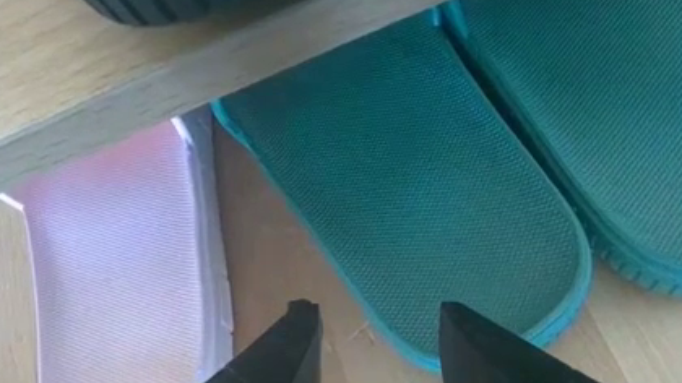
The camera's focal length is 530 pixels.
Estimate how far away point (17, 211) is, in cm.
29.8
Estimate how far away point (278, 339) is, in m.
0.085
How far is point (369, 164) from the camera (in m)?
0.211
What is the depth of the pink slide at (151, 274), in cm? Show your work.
Actual span ≈ 8.6 cm
Edge pixels: (35, 295), (223, 262)
Apparent span = sqrt((223 - 35)^2 + (295 - 262)^2) = 191 px
Depth = focal length * actual span / apparent span = 530 * 8.6 / 191 = 23.9 cm
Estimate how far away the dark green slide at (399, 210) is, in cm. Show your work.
Actual span ≈ 8.4 cm
Edge pixels: (330, 259), (512, 133)
Apparent span = sqrt((512 - 330)^2 + (259 - 133)^2) = 221 px
Depth = focal length * actual span / apparent span = 530 * 8.4 / 221 = 20.1 cm
